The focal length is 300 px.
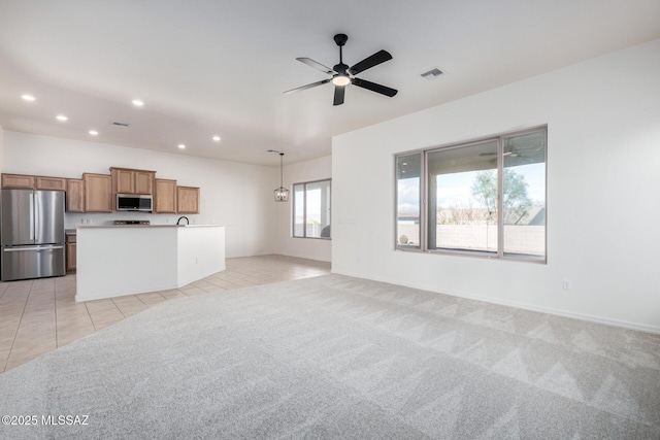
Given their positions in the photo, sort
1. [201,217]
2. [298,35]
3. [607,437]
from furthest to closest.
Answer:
[201,217] > [298,35] > [607,437]

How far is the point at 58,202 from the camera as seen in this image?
634 cm

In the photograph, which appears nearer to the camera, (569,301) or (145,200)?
(569,301)

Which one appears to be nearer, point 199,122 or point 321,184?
point 199,122

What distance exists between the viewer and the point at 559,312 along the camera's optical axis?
12.4 feet

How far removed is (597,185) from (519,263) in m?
1.29

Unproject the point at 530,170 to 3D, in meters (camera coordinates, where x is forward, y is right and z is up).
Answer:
(4.24, 2.85, 0.70)

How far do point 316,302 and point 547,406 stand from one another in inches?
115

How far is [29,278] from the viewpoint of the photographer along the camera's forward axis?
6047 millimetres

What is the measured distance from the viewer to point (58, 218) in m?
6.34

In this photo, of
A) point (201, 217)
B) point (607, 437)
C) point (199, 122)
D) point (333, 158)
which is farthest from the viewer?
point (201, 217)

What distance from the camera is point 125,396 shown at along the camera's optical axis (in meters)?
2.04

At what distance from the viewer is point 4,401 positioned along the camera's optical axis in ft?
6.40

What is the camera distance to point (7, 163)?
6355 mm

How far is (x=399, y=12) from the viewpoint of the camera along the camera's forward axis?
2.72 metres

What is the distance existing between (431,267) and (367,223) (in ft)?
5.31

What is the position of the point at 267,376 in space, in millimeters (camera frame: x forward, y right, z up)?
(2307, -482, -1210)

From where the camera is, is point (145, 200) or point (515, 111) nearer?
point (515, 111)

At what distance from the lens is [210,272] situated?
21.9 ft

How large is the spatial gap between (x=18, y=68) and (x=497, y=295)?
698 cm

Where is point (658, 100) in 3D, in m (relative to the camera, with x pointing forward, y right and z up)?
(3.20, 3.52, 1.28)

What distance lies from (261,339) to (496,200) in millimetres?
3904

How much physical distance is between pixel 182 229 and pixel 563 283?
19.7ft
